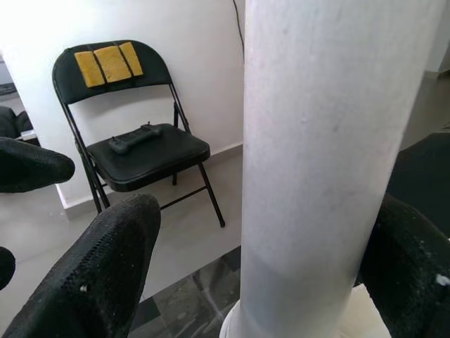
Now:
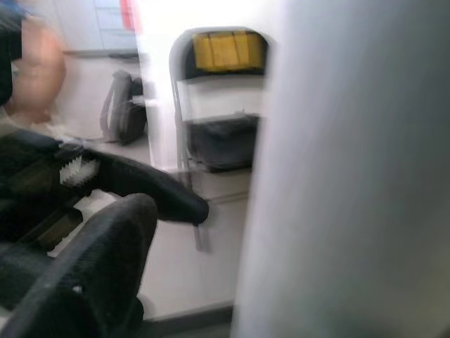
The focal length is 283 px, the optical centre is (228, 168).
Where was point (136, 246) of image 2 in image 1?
on the gripper
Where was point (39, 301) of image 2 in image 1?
on the gripper
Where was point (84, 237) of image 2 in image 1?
on the gripper
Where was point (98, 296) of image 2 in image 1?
on the gripper
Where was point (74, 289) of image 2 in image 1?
on the gripper
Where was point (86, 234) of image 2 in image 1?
on the gripper
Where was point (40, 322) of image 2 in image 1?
on the gripper
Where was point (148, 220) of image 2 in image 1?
on the gripper
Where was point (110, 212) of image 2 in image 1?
on the gripper
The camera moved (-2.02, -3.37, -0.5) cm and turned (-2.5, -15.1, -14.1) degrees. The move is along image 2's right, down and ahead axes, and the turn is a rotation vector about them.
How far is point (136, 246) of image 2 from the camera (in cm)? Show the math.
Match in image 1: it moves with the camera, so can't triangulate
Depth by eye ≈ 7.8 cm
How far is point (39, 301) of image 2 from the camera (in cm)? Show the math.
Match in image 1: it moves with the camera, so can't triangulate
Depth by eye ≈ 5.5 cm
